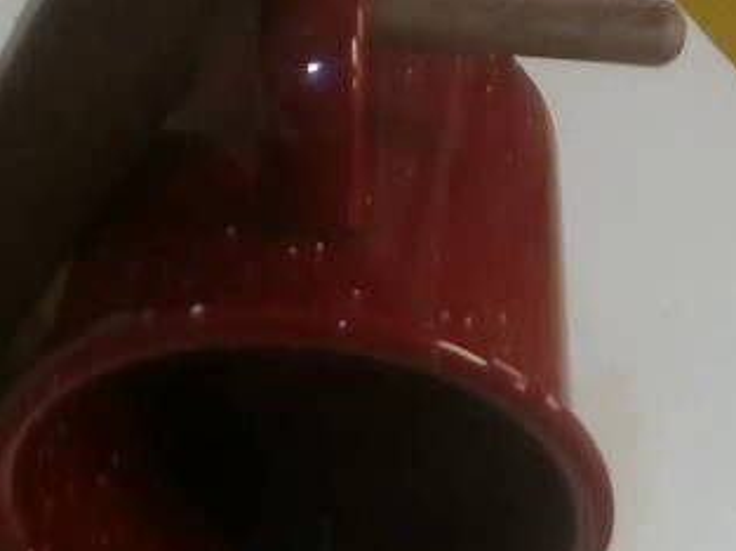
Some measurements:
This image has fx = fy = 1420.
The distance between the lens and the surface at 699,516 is 38 cm.
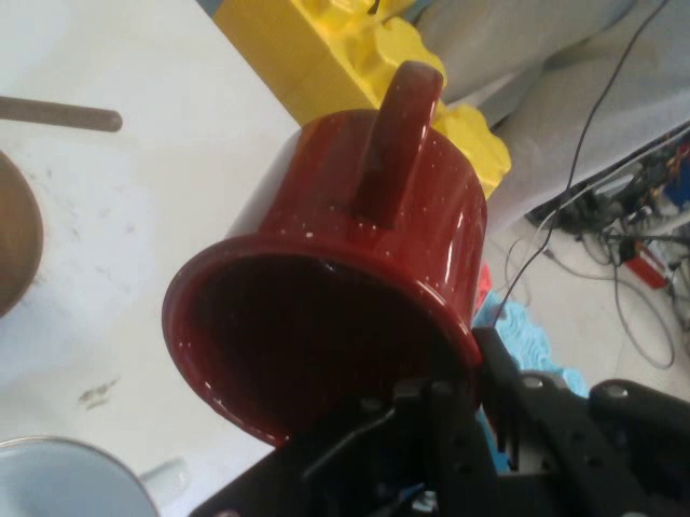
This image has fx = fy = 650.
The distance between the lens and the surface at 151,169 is 47 cm.
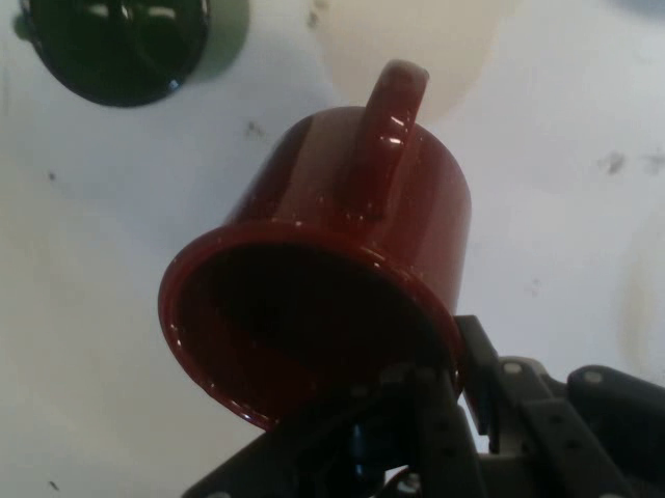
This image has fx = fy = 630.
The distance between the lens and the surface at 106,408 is 42 cm.
